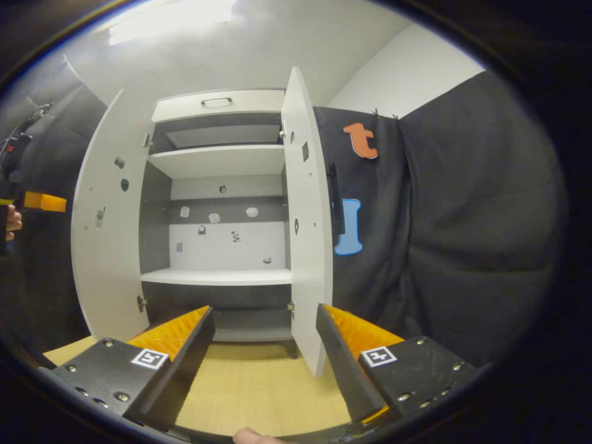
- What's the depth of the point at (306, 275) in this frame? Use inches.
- 16.0 inches.
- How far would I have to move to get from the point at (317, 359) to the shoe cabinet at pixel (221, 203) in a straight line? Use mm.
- 792 millimetres.
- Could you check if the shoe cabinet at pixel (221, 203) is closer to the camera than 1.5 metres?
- Yes.
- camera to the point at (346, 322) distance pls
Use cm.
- 12.2 centimetres.
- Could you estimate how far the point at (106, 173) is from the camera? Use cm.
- 31.7 centimetres.
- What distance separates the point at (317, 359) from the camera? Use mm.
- 297 millimetres.
